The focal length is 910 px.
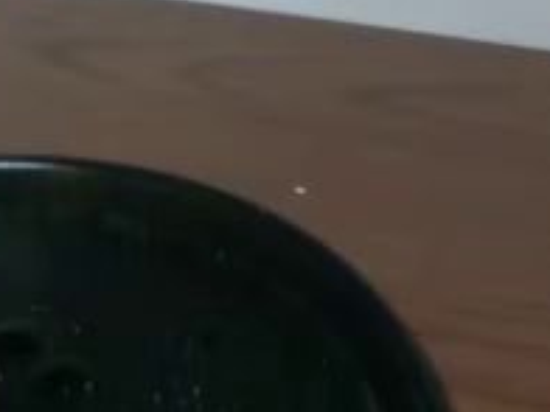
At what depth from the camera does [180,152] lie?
0.478 m

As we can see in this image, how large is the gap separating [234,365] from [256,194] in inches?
4.65

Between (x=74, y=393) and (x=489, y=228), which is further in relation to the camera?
(x=489, y=228)

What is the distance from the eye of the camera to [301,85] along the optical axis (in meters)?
0.544

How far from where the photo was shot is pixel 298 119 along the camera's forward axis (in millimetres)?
507

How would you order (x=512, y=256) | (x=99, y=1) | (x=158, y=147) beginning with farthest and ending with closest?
(x=99, y=1) > (x=158, y=147) > (x=512, y=256)

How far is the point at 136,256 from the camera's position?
1.316 ft

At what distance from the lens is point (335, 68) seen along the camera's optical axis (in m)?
0.563

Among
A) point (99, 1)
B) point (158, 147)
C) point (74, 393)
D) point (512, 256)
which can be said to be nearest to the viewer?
point (74, 393)

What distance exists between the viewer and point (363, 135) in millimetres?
491

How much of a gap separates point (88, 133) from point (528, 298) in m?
0.247

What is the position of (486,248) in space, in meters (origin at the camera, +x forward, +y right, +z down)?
(0.405, 0.096, 0.019)

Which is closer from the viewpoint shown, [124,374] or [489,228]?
[124,374]

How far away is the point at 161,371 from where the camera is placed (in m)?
0.346

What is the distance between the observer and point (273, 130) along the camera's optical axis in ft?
1.634

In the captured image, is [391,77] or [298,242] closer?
[298,242]

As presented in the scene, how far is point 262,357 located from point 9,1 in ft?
1.303

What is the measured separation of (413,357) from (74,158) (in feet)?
0.625

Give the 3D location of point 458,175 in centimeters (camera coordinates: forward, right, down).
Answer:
(45.7, 9.4, -1.6)

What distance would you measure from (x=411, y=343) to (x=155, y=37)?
1.075ft

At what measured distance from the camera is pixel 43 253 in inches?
15.93

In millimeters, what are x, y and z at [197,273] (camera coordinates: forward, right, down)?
(391, -30, 27)

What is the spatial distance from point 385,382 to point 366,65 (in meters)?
0.284
